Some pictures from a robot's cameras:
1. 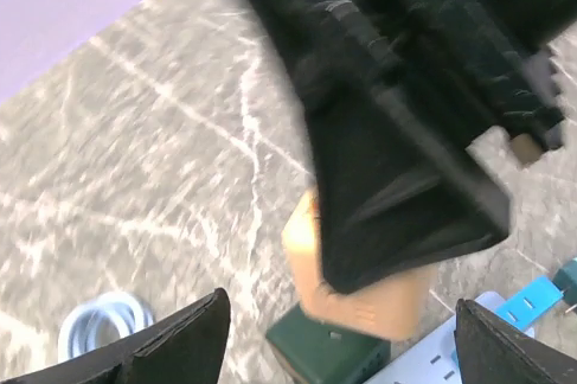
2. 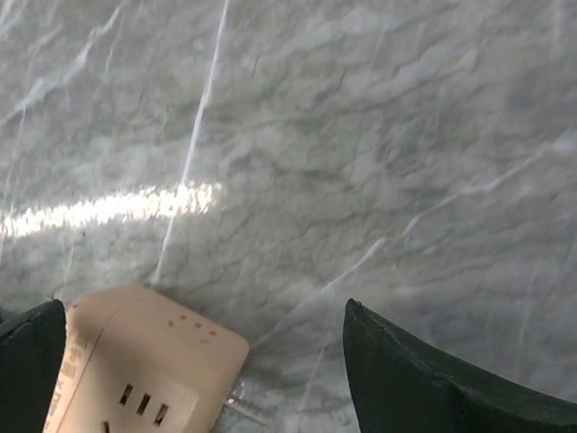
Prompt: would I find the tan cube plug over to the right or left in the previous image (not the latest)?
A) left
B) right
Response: B

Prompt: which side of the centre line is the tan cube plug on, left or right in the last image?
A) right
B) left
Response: B

